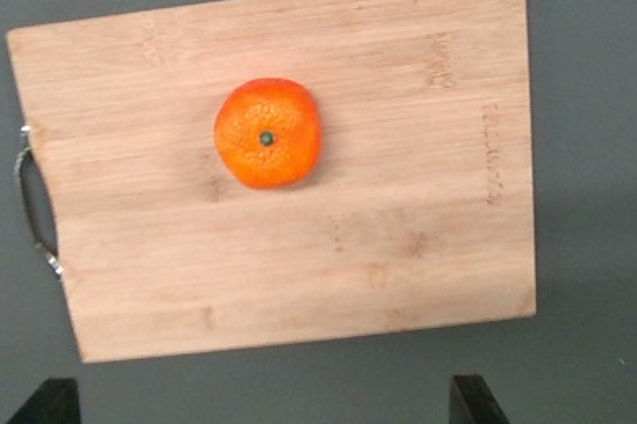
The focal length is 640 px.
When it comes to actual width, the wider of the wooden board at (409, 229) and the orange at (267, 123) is the wooden board.
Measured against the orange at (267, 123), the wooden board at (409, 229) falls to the right in the image.
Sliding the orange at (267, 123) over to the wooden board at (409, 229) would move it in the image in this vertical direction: down.
